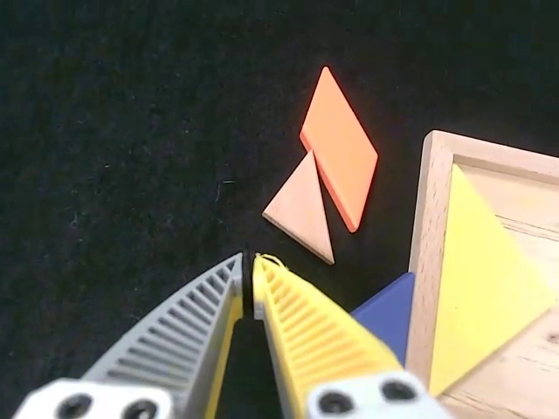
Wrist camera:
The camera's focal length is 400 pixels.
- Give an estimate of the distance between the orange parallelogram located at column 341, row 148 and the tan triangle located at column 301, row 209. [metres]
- 0.033 meters
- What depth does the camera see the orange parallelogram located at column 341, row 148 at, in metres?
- 0.169 meters
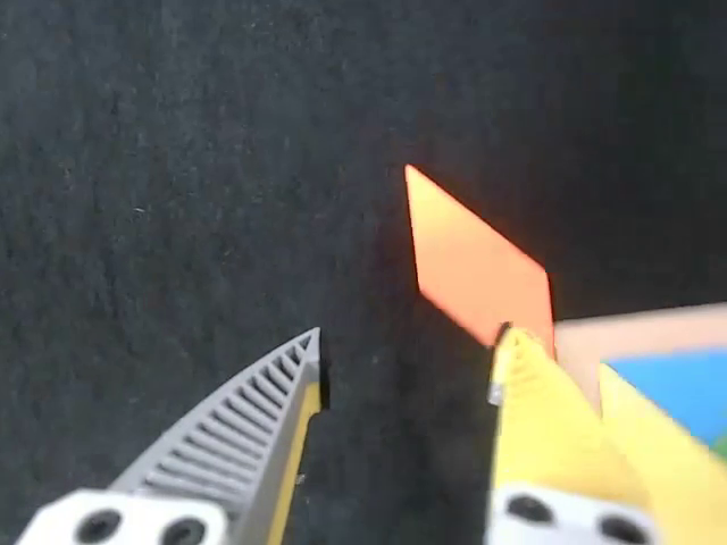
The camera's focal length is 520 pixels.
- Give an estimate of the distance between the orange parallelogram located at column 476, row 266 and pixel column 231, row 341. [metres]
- 0.075 meters
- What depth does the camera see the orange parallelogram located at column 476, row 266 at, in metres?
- 0.143 meters
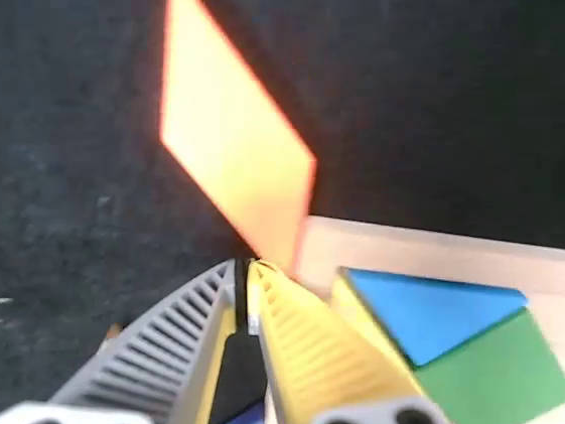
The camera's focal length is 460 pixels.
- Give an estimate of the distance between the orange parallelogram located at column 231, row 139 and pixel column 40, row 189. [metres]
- 0.049 meters
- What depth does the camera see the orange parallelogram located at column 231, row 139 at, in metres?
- 0.104 meters
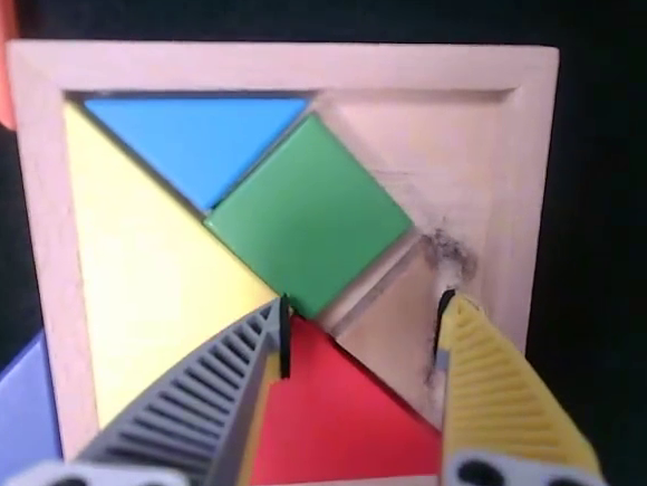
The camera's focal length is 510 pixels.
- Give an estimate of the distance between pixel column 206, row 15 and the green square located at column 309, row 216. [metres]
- 0.050 meters
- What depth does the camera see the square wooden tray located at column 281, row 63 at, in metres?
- 0.110 meters
